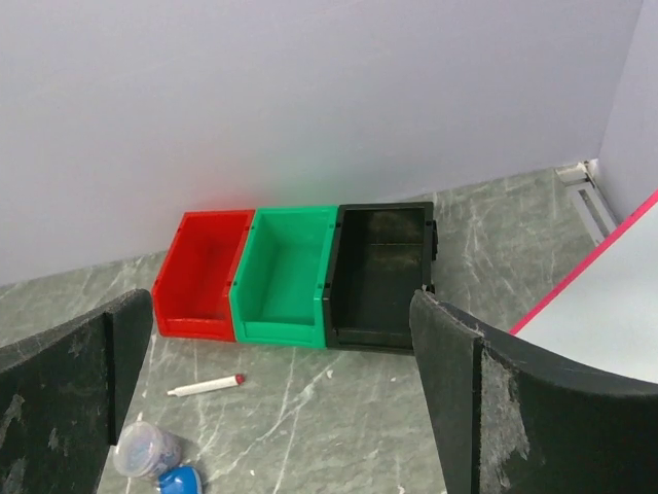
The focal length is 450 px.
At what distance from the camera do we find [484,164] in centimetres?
63.7

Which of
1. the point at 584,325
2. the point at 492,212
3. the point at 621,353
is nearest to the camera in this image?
the point at 621,353

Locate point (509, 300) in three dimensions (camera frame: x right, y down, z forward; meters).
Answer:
(0.214, 0.063, 0.548)

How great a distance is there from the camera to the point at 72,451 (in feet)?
0.309

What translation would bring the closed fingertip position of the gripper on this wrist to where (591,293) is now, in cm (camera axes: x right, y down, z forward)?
(21.7, 1.8, 20.7)

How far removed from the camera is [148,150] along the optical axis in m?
0.584

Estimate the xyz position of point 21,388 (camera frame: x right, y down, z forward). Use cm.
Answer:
(-5.6, 2.6, 7.6)

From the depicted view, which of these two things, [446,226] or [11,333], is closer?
[446,226]

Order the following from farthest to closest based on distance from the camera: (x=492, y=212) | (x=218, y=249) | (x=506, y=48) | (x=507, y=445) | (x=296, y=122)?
1. (x=218, y=249)
2. (x=492, y=212)
3. (x=296, y=122)
4. (x=506, y=48)
5. (x=507, y=445)

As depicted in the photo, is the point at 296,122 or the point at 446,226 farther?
the point at 446,226

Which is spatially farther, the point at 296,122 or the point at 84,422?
the point at 296,122

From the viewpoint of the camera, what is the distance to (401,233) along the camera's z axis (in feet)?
2.021

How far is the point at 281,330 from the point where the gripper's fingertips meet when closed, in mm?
410

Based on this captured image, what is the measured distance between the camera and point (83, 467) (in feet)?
0.325

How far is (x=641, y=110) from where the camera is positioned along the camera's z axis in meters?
0.517

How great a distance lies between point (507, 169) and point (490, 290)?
7.56 inches

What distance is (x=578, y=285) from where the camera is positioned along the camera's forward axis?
364 mm

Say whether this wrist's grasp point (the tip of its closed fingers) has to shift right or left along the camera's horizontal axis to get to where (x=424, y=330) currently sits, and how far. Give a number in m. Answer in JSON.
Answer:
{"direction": "right", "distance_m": 0.044}

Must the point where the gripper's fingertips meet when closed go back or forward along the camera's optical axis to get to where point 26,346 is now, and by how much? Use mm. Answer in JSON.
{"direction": "back", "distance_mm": 56}

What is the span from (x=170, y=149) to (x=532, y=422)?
58.8cm

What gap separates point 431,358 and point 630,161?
56.6cm

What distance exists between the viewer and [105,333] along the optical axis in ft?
0.367

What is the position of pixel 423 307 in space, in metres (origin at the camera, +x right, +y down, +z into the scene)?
(0.027, 0.018, 0.134)

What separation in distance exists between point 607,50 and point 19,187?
30.87 inches

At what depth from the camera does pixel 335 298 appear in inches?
21.27

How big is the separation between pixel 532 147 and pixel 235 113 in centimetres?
39.6

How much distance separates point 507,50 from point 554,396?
20.64 inches
